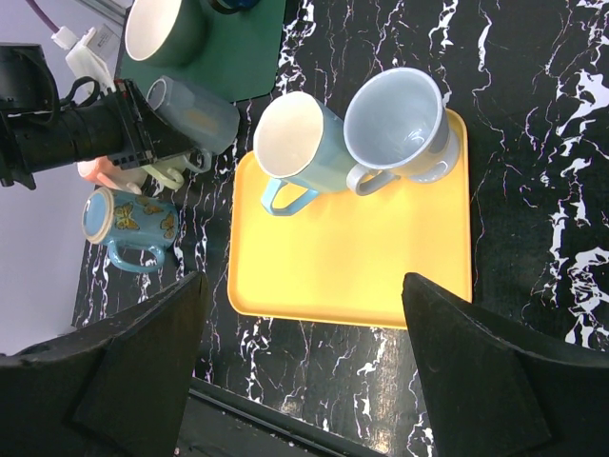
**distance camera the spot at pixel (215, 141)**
Approximately 53.8 cm

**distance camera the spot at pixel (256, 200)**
Approximately 50.8 cm

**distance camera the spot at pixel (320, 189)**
Approximately 39.1 cm

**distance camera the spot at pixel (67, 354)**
Approximately 7.0 cm

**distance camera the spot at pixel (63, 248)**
Approximately 76.7 cm

